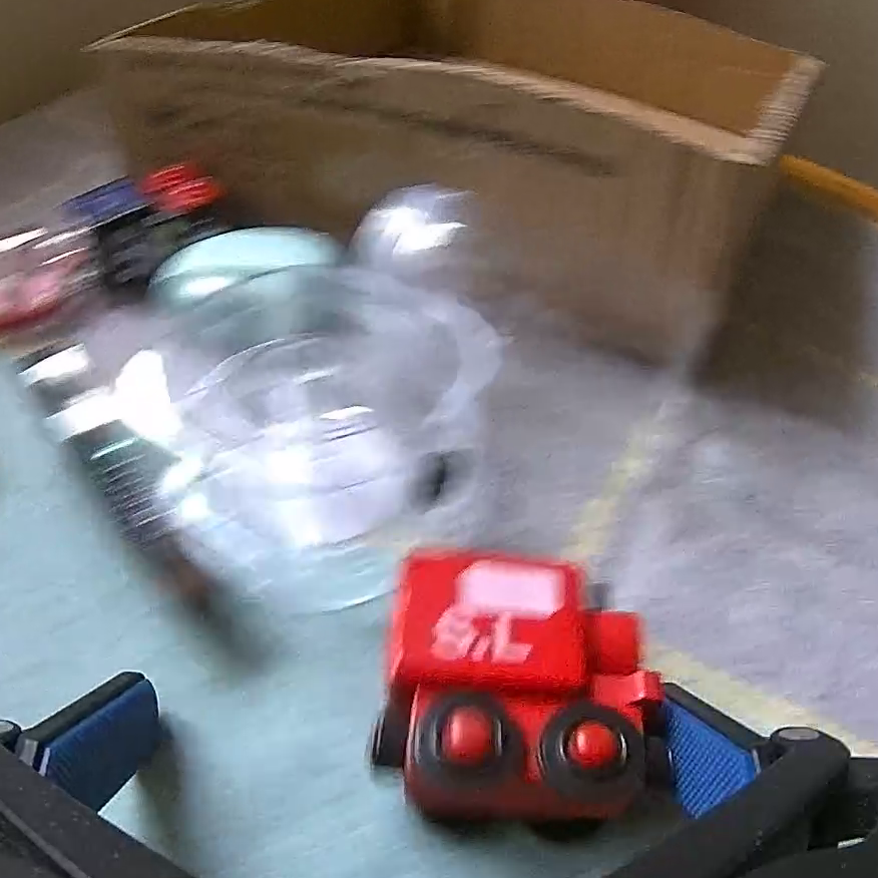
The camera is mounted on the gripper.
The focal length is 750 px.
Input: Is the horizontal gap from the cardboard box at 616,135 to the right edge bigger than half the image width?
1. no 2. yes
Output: 1. no
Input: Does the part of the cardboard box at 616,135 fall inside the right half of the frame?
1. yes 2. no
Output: 1. yes
